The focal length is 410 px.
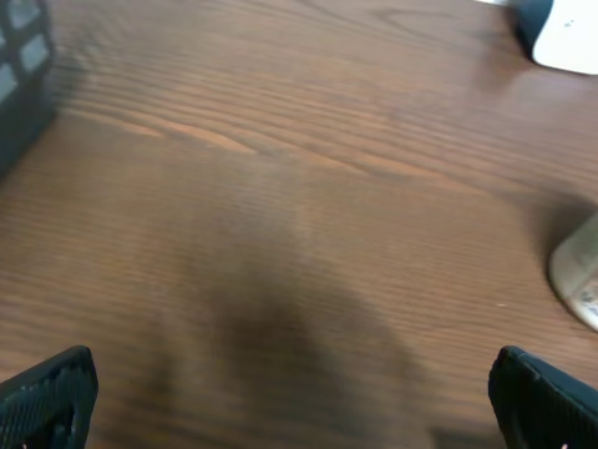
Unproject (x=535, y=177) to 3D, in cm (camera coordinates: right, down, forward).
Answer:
(17.0, -3.4, 29.2)

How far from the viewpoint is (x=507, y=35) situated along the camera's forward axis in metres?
0.437

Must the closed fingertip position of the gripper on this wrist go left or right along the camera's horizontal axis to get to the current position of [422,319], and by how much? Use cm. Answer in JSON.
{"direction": "right", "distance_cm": 6.5}

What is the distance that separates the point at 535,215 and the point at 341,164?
13.2cm

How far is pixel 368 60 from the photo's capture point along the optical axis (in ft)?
1.166

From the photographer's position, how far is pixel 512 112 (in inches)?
13.45

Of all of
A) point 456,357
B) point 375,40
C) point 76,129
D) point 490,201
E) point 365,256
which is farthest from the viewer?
point 375,40

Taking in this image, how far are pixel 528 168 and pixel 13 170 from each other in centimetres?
33.5

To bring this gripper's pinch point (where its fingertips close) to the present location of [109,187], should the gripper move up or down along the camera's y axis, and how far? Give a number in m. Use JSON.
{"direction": "up", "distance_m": 0.054}

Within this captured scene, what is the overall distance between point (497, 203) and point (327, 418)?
0.595 ft

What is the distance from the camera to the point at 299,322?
193 mm

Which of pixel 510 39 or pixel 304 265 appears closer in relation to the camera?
pixel 304 265

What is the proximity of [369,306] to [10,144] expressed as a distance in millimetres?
207

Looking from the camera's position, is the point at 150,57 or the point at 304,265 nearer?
the point at 304,265

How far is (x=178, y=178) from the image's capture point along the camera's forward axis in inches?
9.23

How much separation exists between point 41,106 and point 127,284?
125 millimetres

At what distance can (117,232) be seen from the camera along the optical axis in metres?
0.205

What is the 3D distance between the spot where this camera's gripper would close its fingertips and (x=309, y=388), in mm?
88

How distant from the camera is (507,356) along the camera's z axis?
9.0 centimetres

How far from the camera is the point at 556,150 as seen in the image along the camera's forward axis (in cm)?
31.8

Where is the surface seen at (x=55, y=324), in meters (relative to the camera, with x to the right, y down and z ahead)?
(-0.105, 0.043, 0.172)

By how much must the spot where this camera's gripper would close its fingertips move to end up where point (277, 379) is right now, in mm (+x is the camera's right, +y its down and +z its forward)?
(-7, 33, 79)

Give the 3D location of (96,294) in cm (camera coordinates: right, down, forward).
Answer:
(-9.3, 3.2, 18.3)

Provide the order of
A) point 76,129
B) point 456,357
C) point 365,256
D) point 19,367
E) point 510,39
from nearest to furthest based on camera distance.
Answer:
point 19,367 < point 456,357 < point 365,256 < point 76,129 < point 510,39

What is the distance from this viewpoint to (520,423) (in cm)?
8.5

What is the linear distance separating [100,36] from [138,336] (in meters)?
0.252
